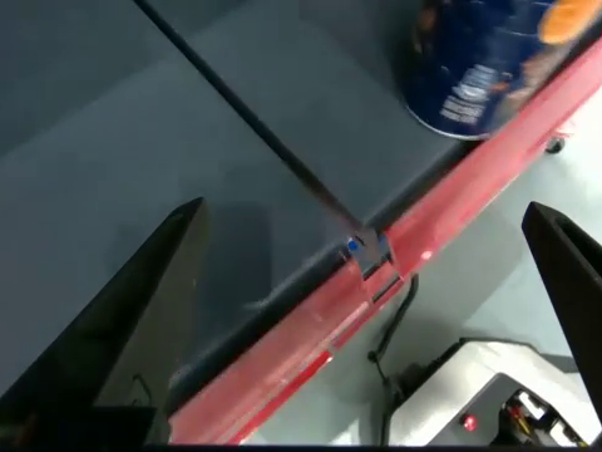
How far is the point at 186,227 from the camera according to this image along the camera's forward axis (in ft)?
0.380

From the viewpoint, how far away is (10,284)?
7.71 inches

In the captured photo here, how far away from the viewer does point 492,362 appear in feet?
2.897

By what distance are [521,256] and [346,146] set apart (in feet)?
3.886

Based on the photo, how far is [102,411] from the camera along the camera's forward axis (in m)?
0.068

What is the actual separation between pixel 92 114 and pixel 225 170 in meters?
0.078

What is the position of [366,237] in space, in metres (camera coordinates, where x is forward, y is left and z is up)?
(0.198, -0.032, -0.006)

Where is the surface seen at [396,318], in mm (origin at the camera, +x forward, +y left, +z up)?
(1104, -262, -253)

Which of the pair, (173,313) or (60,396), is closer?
(60,396)

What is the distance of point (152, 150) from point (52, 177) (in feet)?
0.160

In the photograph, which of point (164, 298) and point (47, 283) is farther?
point (47, 283)

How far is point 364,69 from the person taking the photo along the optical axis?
0.747 ft

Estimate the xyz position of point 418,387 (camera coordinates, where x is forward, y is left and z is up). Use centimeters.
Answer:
(87.9, -25.7, -35.4)

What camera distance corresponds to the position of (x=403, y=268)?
0.223 meters

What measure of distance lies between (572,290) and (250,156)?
15.6cm

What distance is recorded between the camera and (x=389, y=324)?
1.095m

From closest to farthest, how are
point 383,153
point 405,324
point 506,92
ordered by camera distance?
point 506,92
point 383,153
point 405,324

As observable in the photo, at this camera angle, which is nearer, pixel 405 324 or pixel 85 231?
pixel 85 231

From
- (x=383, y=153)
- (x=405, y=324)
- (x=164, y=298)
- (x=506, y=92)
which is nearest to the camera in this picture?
(x=164, y=298)

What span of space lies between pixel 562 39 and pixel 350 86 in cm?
10.4

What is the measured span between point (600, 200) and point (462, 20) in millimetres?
1425

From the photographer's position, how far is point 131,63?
0.772 feet

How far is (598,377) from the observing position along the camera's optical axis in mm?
89
